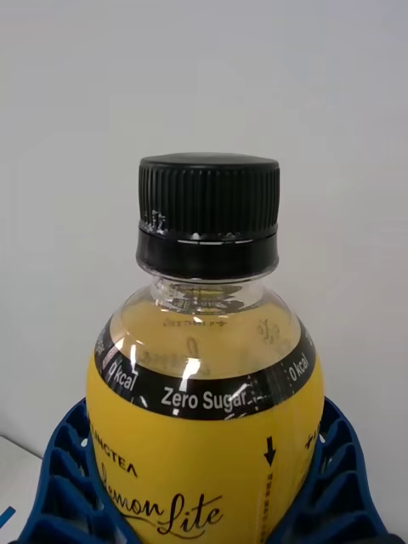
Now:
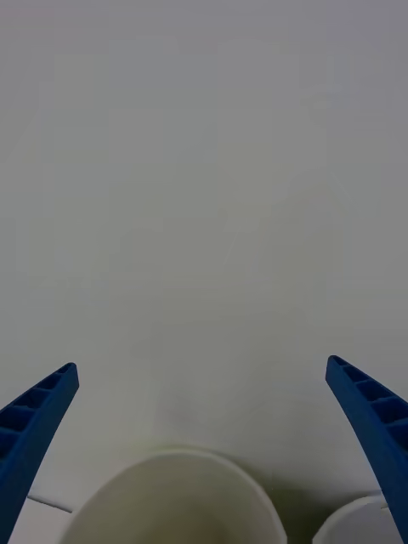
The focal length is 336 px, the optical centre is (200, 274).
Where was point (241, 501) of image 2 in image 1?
out of view
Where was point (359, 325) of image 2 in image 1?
out of view
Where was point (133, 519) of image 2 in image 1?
out of view
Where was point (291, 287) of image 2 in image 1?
out of view
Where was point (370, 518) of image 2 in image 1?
out of view
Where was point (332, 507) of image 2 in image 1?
out of view
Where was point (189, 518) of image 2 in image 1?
out of view
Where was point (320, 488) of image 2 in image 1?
out of view
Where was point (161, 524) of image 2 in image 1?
out of view
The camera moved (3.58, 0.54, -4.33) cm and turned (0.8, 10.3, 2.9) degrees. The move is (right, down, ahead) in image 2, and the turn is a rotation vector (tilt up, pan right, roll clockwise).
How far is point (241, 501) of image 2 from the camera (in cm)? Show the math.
Match in image 1: out of view, so can't triangulate
Depth by eye ~ 34.4 cm
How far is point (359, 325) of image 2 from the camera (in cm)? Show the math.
Match in image 1: out of view, so can't triangulate
Depth by eye ~ 24.9 cm
